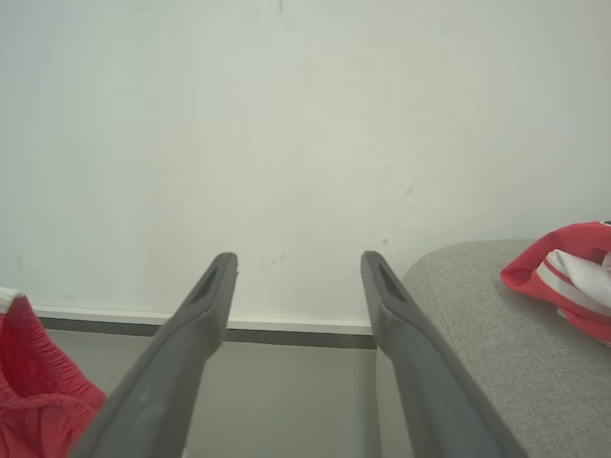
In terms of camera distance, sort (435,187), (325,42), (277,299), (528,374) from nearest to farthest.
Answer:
(528,374) < (325,42) < (435,187) < (277,299)

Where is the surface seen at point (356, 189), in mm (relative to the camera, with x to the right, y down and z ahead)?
(80, -61, 478)

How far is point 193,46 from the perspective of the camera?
0.426m

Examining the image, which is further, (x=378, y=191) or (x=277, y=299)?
(x=277, y=299)

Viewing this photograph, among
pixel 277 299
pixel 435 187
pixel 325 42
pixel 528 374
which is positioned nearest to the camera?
pixel 528 374

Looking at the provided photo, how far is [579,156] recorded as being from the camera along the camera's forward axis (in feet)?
1.361

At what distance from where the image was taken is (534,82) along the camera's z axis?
1.274 feet

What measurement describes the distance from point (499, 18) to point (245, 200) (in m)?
0.412

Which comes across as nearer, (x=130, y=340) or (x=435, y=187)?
(x=435, y=187)

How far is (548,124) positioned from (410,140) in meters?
0.181

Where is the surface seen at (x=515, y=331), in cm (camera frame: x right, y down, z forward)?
(15.9, 7.7, 22.0)

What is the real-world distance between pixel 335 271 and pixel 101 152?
0.435 metres

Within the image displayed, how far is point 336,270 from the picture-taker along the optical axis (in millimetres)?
542

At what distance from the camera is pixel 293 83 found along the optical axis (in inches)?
16.88

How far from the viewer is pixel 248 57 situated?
1.390ft

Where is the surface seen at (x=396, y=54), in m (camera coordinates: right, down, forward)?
(0.115, -0.220, 0.399)

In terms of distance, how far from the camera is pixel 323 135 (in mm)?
452

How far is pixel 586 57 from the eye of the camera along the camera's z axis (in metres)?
0.368

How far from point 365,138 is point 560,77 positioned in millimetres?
252

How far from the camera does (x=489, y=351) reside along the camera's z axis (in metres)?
0.217

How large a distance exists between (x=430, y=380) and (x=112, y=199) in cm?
60.8

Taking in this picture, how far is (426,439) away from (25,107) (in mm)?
681
